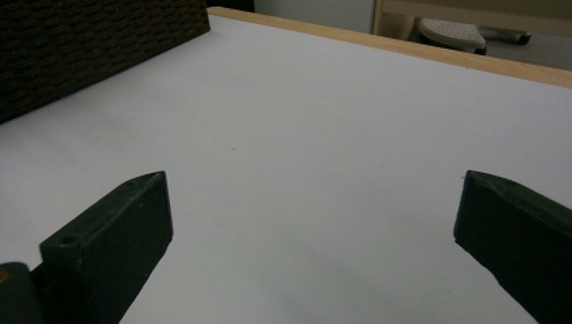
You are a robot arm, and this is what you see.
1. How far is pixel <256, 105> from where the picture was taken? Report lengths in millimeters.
343 millimeters
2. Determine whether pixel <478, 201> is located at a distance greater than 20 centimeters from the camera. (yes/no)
No
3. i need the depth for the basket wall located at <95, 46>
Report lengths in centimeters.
39.8 centimeters
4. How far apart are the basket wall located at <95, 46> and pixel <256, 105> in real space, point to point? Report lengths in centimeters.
25.1 centimeters
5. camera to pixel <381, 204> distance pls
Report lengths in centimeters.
22.7 centimeters
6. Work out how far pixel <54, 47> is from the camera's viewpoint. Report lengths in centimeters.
36.5 centimeters
